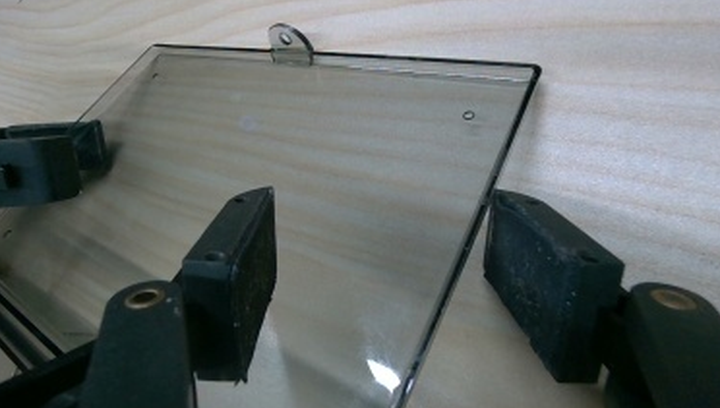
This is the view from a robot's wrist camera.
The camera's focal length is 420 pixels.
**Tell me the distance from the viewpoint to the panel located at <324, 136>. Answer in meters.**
Looks like 0.144 m.

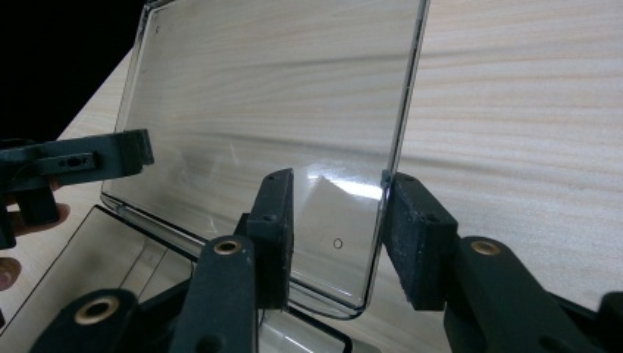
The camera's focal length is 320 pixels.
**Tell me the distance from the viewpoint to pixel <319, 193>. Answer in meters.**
Looks like 0.174 m.

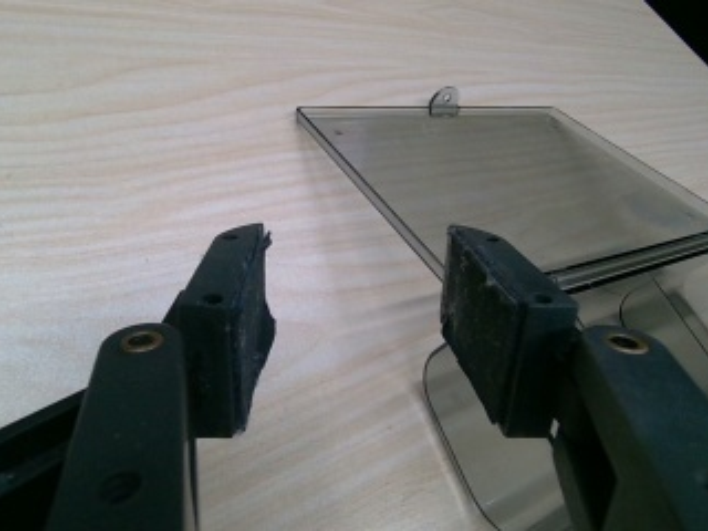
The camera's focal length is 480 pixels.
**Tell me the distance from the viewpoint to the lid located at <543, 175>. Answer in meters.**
Looks like 0.275 m.

